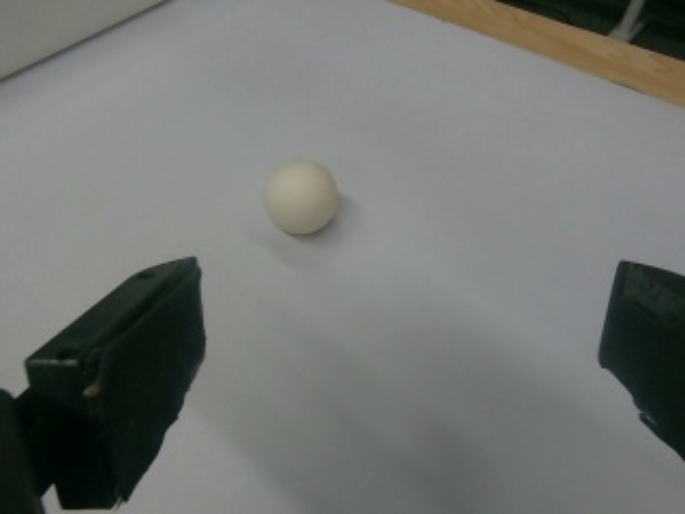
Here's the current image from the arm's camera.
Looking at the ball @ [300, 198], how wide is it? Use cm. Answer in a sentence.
To grasp the ball @ [300, 198], the gripper must open about 3.9 cm.
